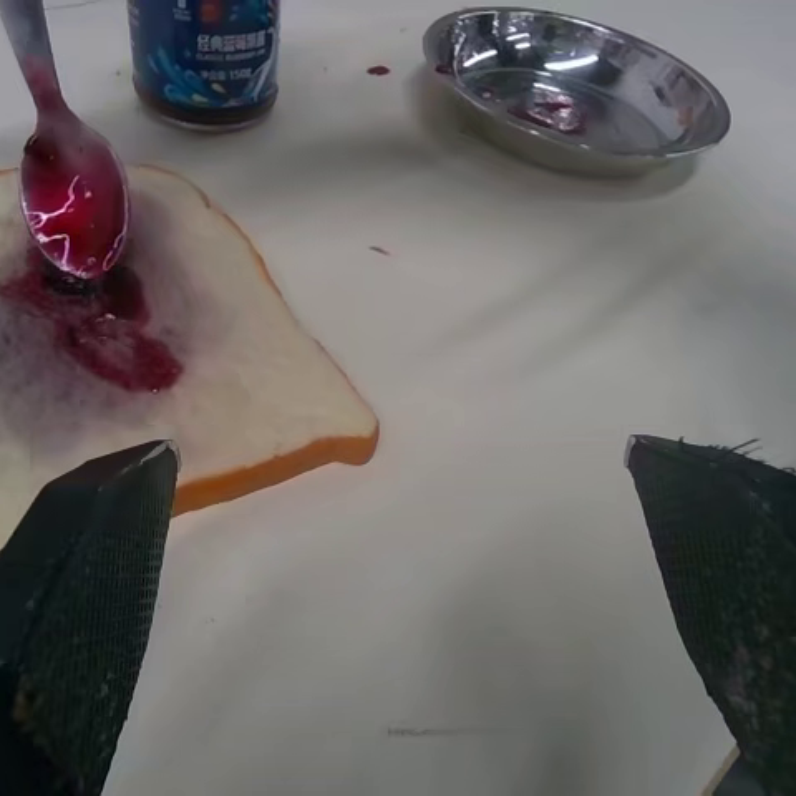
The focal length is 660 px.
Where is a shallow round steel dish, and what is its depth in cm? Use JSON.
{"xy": [577, 95], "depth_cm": 33.6}
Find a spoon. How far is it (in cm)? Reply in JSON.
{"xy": [73, 181], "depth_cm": 16.1}
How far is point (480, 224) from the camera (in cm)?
25.3
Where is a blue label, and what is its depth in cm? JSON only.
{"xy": [206, 53], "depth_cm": 24.0}
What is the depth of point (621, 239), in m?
0.262
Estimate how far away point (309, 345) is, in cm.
18.4
